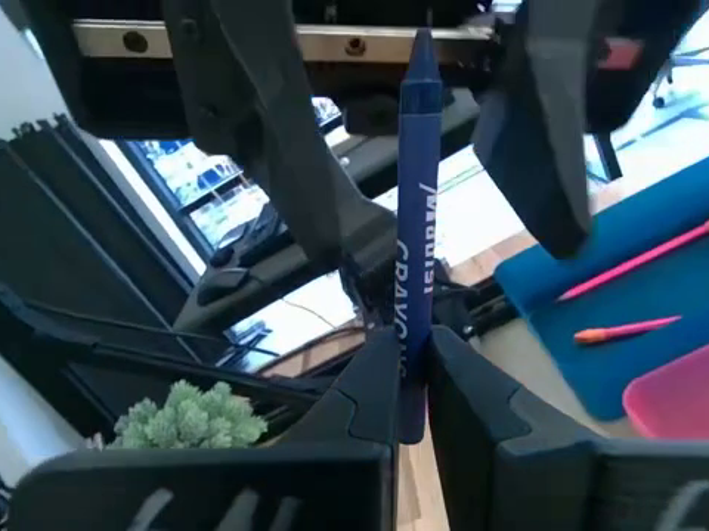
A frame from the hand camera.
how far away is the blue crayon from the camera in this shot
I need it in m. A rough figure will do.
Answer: 0.08
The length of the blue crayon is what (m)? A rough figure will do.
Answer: 0.08
